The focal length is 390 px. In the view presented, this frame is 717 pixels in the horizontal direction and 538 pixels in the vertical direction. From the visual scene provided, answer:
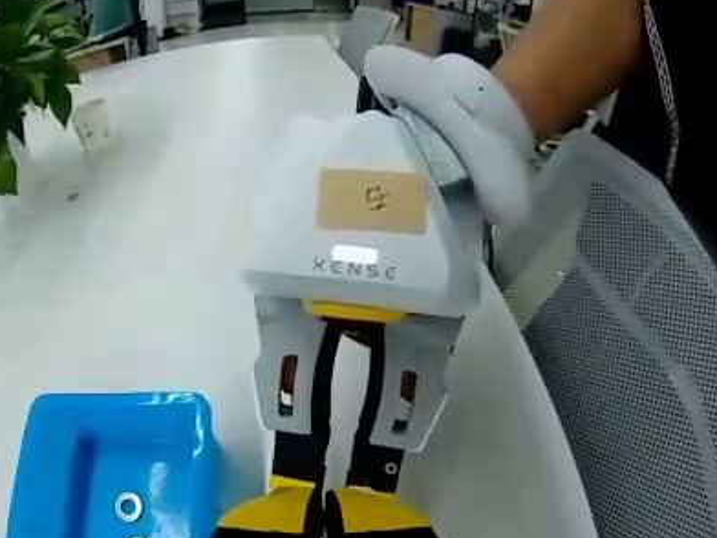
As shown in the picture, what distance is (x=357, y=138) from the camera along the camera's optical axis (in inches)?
3.75

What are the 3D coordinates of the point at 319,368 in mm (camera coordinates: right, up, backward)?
(-16, -42, -158)

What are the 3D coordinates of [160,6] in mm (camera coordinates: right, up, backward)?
(-2706, 3980, -4137)

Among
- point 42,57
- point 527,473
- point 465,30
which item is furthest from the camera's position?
point 465,30

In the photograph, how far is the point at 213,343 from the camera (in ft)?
0.890

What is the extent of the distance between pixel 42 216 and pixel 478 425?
555 mm

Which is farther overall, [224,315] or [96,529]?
[224,315]

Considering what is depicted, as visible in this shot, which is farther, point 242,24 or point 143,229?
point 242,24

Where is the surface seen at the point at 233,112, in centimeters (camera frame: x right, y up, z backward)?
(-21.7, 28.8, -63.1)

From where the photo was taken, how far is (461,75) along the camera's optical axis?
8.4cm

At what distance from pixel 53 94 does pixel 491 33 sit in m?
5.674

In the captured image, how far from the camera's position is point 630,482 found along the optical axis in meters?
0.213

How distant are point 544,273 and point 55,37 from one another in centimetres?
62.8

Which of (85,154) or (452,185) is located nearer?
(452,185)

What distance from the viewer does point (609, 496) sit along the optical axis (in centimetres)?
22.4

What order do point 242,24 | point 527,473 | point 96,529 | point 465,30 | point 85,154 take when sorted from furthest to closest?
1. point 242,24
2. point 465,30
3. point 85,154
4. point 527,473
5. point 96,529

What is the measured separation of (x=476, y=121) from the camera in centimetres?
8.5

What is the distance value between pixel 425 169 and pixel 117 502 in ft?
0.802

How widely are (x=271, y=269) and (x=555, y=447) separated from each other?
244mm

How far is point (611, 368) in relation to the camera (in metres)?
0.266

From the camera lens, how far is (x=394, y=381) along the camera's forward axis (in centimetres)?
15.4

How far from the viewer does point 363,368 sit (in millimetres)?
267

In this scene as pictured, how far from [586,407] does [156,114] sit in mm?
813
